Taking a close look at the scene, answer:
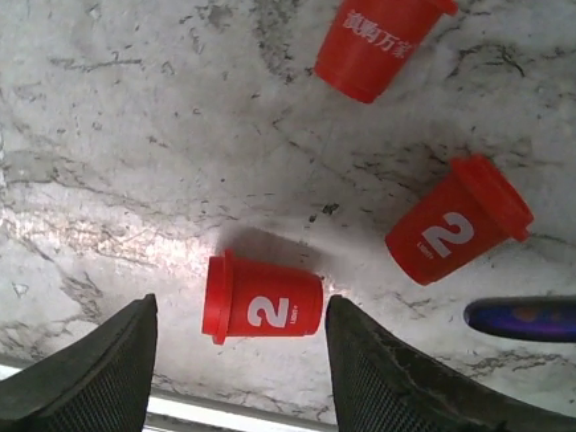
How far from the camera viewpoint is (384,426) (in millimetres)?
87

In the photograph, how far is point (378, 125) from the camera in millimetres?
199

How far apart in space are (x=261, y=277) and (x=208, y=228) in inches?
1.43

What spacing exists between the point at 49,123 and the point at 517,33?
6.92 inches

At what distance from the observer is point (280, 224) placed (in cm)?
21.0

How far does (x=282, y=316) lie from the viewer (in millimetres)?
187

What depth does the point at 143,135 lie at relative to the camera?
0.202m

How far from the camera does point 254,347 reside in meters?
0.225

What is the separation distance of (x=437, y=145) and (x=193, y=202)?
96 millimetres

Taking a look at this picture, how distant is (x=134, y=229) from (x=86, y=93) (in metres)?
0.057

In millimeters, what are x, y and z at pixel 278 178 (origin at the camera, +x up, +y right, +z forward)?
(14, -4, 205)

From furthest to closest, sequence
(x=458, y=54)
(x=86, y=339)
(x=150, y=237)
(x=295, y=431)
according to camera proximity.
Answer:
(x=295, y=431)
(x=150, y=237)
(x=458, y=54)
(x=86, y=339)

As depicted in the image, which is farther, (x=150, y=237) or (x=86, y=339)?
(x=150, y=237)

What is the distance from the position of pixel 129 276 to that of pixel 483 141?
0.495 ft

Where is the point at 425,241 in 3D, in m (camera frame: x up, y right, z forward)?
(-0.009, 0.047, 0.182)

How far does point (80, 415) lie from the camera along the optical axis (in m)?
0.074

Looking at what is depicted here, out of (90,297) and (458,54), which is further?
(90,297)

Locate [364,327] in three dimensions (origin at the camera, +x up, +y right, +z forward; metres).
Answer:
(-0.025, 0.017, 0.116)

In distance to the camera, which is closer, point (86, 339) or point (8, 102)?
point (86, 339)

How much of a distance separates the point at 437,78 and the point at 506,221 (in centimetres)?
5.8

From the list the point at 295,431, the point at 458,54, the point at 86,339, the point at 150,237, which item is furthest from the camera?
the point at 295,431

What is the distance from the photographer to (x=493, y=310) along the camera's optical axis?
0.696 ft

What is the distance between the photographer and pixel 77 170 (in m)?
0.206
